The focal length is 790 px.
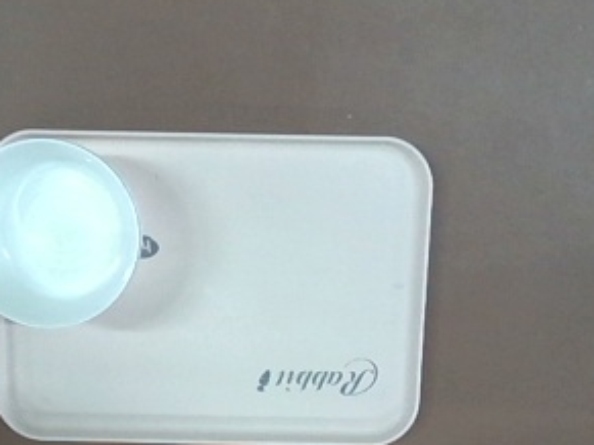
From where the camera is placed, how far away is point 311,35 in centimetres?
55.1

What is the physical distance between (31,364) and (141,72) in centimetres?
22.0

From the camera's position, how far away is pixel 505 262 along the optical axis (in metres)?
0.570

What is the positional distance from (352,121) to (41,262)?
9.18 inches

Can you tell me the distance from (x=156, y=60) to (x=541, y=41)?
0.260 meters

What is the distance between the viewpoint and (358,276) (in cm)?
56.3

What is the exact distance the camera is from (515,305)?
0.573 metres

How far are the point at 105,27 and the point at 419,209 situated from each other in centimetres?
24.7

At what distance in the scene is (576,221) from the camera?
1.874ft

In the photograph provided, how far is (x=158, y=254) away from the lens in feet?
1.821

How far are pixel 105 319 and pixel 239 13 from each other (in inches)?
9.04

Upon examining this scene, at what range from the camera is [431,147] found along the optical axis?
0.561 m

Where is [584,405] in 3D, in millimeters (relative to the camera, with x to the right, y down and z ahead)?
(211, 135, 581)

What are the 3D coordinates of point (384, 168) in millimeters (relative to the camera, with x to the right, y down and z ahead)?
(60, -36, 559)

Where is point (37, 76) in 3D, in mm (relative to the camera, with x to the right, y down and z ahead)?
(-176, -98, 542)

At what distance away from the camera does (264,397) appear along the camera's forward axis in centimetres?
56.6

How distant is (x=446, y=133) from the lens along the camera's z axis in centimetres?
56.1

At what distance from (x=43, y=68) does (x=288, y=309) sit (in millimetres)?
235

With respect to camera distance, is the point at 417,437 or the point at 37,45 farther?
the point at 417,437
